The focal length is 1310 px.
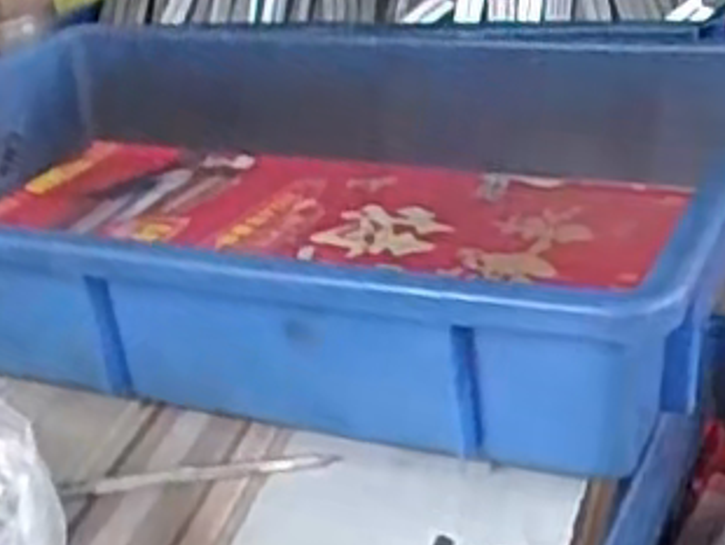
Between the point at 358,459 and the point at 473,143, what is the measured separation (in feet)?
0.95

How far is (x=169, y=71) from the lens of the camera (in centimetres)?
75.8

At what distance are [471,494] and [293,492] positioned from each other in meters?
0.06

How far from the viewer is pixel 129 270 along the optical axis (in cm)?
47.0

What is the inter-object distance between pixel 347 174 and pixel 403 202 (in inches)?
2.18

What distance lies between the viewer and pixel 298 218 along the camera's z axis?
0.68 metres

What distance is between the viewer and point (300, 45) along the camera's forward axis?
2.369 ft

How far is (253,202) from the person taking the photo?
706 mm

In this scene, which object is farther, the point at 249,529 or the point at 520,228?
the point at 520,228

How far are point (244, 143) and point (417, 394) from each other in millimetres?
354

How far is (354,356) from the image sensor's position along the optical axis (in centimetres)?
46.2

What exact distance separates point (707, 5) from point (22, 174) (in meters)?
0.42

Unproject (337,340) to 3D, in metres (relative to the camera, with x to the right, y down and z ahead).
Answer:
(-0.009, 0.024, 0.458)

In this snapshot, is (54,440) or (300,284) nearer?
(300,284)

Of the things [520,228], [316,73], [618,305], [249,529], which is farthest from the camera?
[316,73]

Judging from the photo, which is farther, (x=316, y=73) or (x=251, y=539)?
(x=316, y=73)

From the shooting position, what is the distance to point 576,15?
730mm

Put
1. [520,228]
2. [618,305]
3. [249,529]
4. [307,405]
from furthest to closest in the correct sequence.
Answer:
[520,228] → [307,405] → [249,529] → [618,305]

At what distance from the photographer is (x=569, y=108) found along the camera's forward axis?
681 millimetres

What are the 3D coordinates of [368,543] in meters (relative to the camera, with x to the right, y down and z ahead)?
(0.002, 0.090, 0.432)

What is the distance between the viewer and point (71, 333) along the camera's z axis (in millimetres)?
511

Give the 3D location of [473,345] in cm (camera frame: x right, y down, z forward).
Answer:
(3.6, 2.3, 42.4)

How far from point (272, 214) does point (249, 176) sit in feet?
0.17
